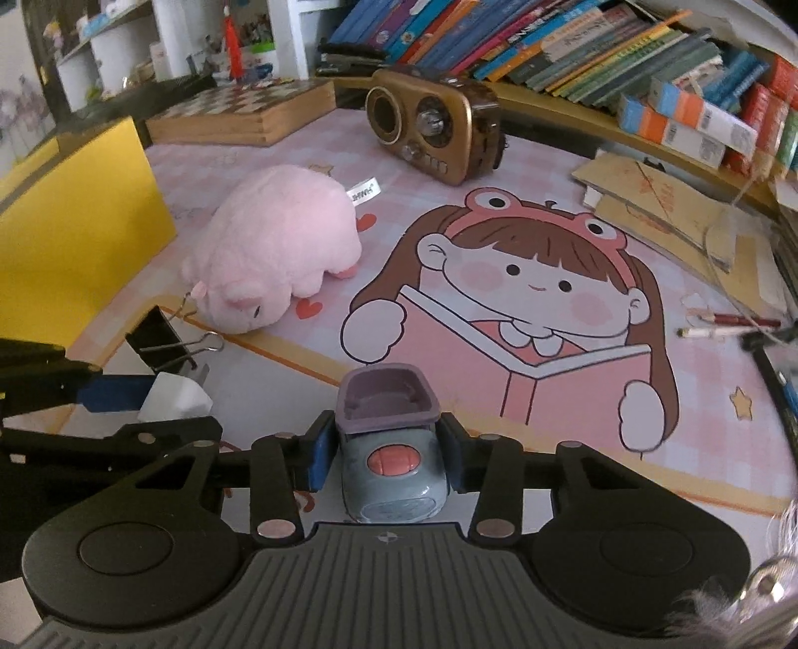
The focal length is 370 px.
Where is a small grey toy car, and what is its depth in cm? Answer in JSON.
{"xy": [375, 440], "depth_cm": 11.2}
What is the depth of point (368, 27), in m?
0.415
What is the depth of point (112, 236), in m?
0.223
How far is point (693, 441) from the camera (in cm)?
14.8
